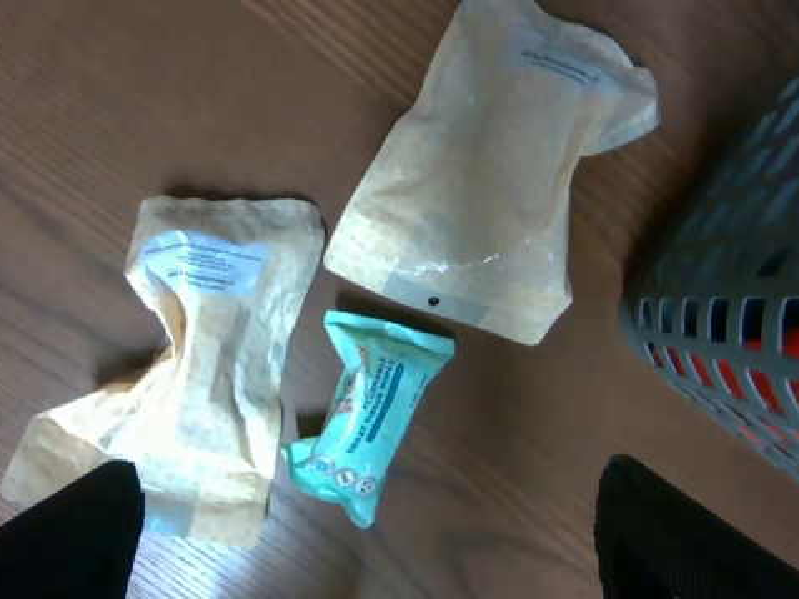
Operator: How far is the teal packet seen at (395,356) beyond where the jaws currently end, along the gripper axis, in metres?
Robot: About 0.207 m.
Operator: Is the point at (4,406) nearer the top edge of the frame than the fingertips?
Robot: Yep.
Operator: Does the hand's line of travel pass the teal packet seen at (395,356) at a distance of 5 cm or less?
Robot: Nope
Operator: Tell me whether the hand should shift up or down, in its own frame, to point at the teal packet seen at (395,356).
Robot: In the end effector's frame, pointing straight at the teal packet seen at (395,356) requires the gripper to move down.
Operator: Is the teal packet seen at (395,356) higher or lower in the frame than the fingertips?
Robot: The teal packet seen at (395,356) is higher in the frame.
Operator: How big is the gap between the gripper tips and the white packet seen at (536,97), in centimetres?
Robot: Around 29.2 cm to the white packet seen at (536,97).
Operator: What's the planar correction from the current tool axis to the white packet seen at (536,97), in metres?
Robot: Aligning the claw with the white packet seen at (536,97) in gripper coordinates takes 0.116 m right and 0.040 m up.
